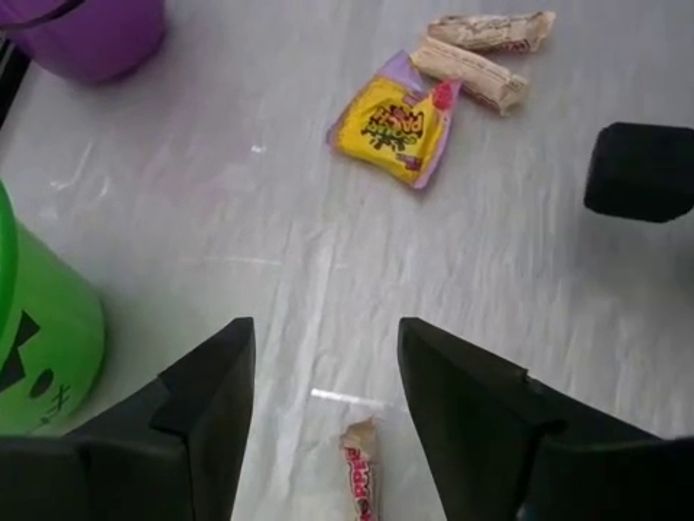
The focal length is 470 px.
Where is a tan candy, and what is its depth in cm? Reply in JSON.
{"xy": [444, 62], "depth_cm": 31.1}
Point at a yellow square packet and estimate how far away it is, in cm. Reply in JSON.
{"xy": [389, 130], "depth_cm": 30.3}
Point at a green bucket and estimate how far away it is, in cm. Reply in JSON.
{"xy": [16, 384], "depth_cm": 20.9}
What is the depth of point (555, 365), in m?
0.25
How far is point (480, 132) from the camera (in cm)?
30.7
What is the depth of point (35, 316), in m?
0.21
